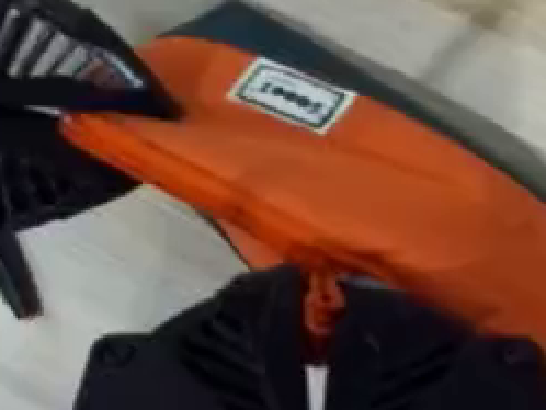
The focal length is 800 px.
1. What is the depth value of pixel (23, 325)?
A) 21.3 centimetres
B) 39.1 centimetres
B
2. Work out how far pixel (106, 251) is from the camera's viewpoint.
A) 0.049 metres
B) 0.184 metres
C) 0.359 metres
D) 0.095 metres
C
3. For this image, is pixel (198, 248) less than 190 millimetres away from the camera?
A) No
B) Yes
A
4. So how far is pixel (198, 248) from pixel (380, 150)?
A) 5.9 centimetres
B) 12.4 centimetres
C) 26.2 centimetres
B
